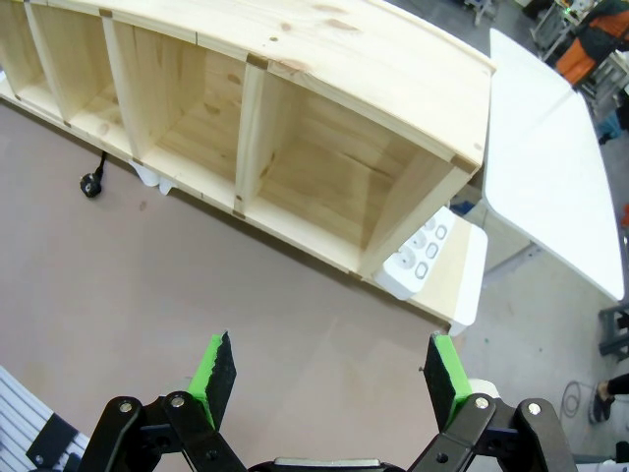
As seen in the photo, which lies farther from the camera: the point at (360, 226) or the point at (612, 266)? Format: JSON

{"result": "point at (612, 266)"}

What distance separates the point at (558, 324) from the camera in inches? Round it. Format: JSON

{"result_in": 72}

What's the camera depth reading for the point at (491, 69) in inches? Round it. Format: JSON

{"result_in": 14}

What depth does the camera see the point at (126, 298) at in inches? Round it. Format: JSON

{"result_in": 19}

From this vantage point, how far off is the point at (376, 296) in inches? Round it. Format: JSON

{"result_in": 23}

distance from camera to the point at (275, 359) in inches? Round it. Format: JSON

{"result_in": 19}

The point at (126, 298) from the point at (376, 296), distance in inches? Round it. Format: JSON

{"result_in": 15}

